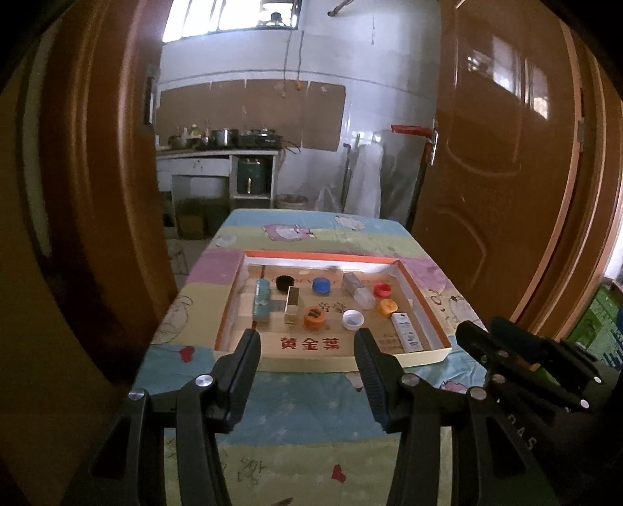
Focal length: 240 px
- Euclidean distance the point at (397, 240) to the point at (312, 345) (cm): 44
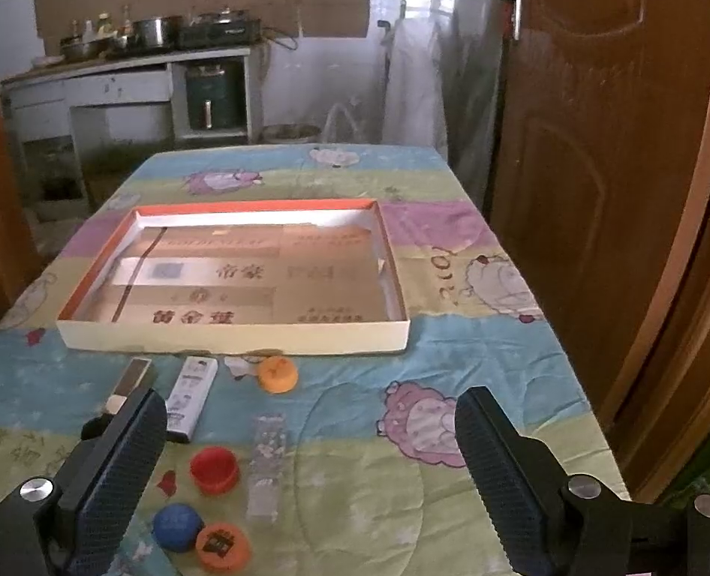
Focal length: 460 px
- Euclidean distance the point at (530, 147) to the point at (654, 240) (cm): 56
